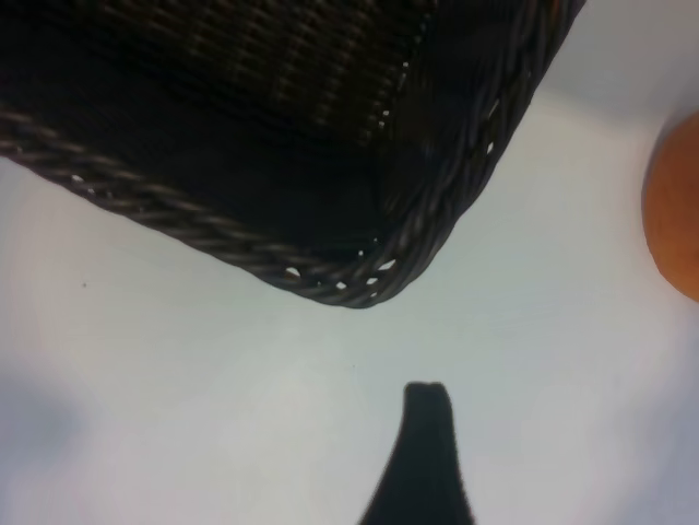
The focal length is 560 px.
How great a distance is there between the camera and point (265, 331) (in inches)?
9.14

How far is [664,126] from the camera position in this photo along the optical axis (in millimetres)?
222

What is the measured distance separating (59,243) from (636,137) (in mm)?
237

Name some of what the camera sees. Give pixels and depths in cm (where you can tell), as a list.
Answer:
- orange (675, 213): 20.9 cm
- basket (328, 279)

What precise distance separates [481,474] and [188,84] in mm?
196

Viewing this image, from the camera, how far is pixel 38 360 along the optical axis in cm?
23.7

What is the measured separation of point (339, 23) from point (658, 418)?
203mm

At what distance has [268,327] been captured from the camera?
23.2 centimetres

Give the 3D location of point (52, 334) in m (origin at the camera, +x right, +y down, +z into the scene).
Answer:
(-0.126, 0.035, 0.237)

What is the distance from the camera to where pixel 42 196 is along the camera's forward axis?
0.770 feet

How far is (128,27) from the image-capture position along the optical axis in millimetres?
219

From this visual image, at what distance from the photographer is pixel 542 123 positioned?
0.223m

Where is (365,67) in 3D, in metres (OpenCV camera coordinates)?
(0.005, -0.072, 0.221)

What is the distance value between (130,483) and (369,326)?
0.397 ft

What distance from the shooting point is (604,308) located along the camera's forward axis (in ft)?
0.742
